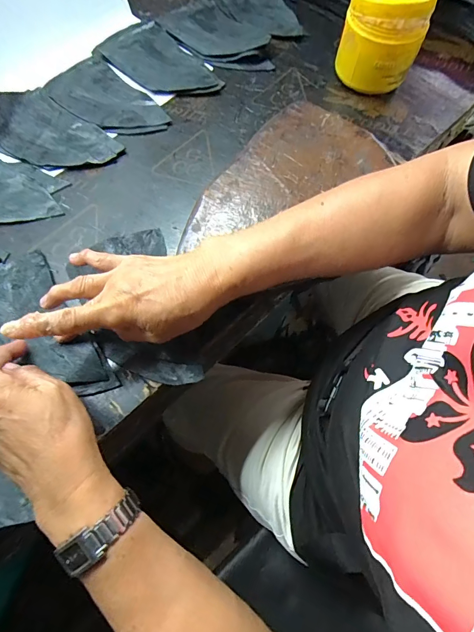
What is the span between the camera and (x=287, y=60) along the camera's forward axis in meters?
0.503

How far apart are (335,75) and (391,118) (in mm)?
95

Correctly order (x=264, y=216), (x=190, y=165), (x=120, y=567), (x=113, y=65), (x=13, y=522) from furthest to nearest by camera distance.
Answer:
(x=113, y=65), (x=190, y=165), (x=264, y=216), (x=13, y=522), (x=120, y=567)

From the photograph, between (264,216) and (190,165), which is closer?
(264,216)

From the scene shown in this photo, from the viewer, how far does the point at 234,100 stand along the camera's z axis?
1.556 ft

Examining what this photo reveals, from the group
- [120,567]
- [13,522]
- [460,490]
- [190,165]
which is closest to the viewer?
[460,490]

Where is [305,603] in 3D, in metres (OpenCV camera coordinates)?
(0.085, 0.354, 0.450)

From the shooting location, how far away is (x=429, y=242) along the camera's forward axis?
304 mm

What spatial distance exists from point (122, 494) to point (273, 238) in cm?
22.2

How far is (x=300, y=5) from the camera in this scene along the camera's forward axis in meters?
0.548

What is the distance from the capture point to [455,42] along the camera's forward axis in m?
0.519

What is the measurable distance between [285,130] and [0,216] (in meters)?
0.335

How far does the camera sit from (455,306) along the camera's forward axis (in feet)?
0.750

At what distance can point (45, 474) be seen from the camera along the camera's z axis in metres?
0.243

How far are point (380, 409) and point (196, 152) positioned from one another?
35.5 centimetres

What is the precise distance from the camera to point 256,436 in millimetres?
465

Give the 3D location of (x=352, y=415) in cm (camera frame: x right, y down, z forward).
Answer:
(9.4, 8.1, 29.7)

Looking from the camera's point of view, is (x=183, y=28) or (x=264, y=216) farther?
(x=183, y=28)

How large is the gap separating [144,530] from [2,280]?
0.273 metres

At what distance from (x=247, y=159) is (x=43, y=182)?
0.233 metres

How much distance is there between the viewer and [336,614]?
43.9 cm

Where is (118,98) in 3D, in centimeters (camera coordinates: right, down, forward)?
(-15.1, -27.8, 46.6)

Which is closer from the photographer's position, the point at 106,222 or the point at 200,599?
the point at 200,599
